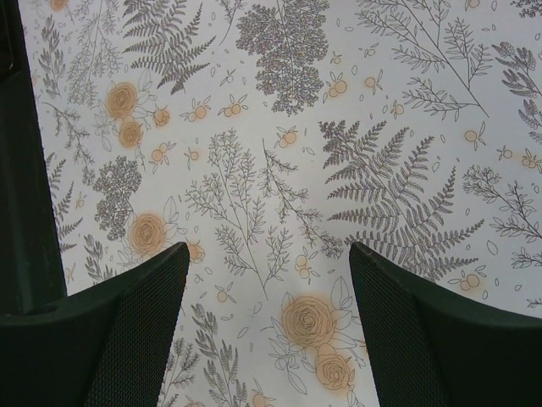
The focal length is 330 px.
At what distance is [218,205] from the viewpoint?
0.988 feet

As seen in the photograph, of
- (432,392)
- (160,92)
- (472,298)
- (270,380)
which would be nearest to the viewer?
(432,392)

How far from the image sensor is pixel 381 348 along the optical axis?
10.7cm

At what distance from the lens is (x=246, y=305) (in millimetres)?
282

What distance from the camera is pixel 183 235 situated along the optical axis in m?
0.31

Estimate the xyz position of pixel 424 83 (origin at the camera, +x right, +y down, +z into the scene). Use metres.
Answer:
(0.121, -0.098, 0.261)

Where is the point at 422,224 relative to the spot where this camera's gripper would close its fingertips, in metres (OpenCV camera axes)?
(0.115, -0.006, 0.100)

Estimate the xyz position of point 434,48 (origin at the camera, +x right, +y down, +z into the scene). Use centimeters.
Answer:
(12.9, -12.6, 26.2)

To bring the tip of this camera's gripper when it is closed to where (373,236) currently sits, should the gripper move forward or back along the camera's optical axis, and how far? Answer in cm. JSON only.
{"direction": "forward", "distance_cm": 10.9}

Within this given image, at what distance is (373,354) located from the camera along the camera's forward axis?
0.12 metres

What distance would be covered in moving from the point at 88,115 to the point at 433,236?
361mm

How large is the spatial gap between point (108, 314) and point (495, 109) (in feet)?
0.92

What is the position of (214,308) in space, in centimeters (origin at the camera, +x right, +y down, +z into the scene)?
(-4.9, 8.8, 29.0)

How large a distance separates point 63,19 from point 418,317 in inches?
19.21

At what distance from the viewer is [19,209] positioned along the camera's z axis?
0.37 meters

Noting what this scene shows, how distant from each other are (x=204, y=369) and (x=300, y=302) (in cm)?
10.4

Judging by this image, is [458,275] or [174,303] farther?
[458,275]

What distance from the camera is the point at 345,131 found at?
0.28 m

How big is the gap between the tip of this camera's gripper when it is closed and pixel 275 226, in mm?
134

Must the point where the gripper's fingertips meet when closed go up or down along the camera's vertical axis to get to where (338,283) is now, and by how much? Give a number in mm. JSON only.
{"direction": "down", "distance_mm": 41}

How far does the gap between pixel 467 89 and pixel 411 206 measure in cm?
9.9

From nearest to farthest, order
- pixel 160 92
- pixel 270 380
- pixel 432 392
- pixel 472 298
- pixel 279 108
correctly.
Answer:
pixel 432 392
pixel 472 298
pixel 270 380
pixel 279 108
pixel 160 92

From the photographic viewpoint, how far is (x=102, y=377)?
7.6 centimetres

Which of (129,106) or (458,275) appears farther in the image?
(129,106)

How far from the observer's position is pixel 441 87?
0.26 metres

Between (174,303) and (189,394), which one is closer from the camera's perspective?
(174,303)

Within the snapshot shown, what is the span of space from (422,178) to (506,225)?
0.07 m
